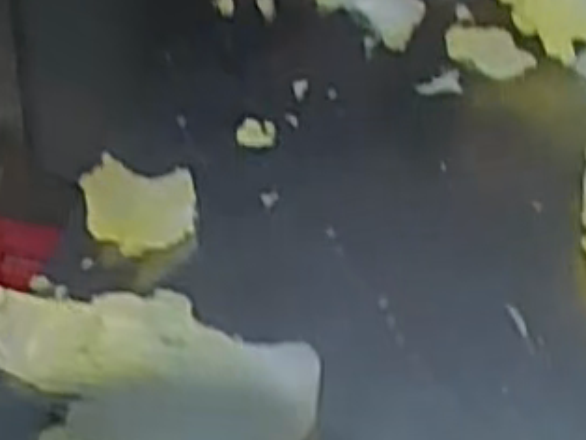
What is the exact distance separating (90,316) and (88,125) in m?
0.38

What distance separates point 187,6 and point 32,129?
0.32 metres

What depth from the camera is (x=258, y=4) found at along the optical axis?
2.704 ft

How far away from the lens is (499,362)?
2.064 ft

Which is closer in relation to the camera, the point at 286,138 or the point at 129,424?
the point at 129,424

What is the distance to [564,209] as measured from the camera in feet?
2.23

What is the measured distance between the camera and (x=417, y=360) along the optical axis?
2.104 ft

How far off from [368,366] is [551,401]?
0.323ft

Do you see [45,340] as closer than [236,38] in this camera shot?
Yes

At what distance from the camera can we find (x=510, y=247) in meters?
0.66

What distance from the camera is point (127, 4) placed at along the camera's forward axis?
85.9cm

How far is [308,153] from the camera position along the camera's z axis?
2.420 feet

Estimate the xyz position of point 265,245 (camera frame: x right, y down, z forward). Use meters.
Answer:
(-0.015, 0.015, 0.688)

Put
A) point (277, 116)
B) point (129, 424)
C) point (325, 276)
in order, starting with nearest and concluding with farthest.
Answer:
1. point (129, 424)
2. point (325, 276)
3. point (277, 116)

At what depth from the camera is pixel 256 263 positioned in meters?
0.68

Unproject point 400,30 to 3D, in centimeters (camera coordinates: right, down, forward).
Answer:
(7.2, -12.7, 79.7)

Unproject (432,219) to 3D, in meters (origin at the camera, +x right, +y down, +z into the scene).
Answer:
(0.081, -0.001, 0.691)

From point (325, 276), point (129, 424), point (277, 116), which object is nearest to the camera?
point (129, 424)

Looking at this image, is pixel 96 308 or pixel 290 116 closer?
pixel 96 308

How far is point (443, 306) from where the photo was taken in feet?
2.14

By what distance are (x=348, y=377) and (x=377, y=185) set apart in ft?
0.44

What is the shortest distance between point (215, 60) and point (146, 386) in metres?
0.28

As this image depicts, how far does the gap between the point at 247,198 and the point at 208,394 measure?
141 mm
